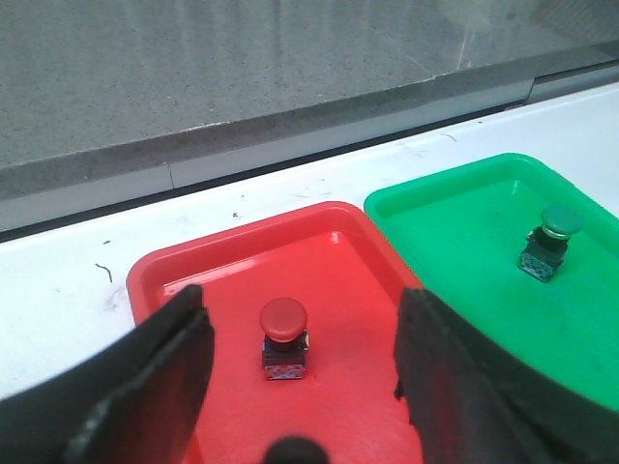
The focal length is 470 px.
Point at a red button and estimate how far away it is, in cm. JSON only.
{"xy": [282, 316], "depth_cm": 37.8}
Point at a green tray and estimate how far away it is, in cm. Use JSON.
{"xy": [458, 222], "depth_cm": 57.3}
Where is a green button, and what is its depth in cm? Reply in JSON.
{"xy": [559, 219], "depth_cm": 48.3}
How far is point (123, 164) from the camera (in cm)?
53.6
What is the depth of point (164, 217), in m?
0.573
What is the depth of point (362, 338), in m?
0.452
